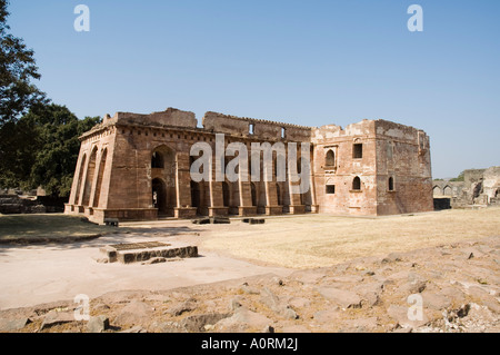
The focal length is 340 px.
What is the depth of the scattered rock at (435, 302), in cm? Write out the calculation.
Edge pixels: (423, 299), (451, 303)
Real size ≈ 37.0 cm
Size in pixels = √((451 - 423)² + (303 - 299)²) = 28 px
Depth = focal length × real size / size in pixels = 340 × 37.0 / 28 = 449.3 cm
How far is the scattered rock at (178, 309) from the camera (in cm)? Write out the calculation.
Edge pixels: (166, 314), (194, 303)
Real size ≈ 37.0 cm
Size in pixels = √((194 - 166)² + (314 - 303)²) = 30 px
Depth = focal length × real size / size in pixels = 340 × 37.0 / 30 = 419.3 cm
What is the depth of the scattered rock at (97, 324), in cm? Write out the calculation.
Edge pixels: (86, 324), (109, 324)
Real size ≈ 24.8 cm
Size in pixels = 109 - 86 = 23 px
Depth = focal length × real size / size in pixels = 340 × 24.8 / 23 = 366.6 cm
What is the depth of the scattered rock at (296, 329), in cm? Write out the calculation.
Edge pixels: (281, 330), (311, 330)
Real size ≈ 32.8 cm
Size in pixels = 311 - 281 = 30 px
Depth = focal length × real size / size in pixels = 340 × 32.8 / 30 = 371.7 cm
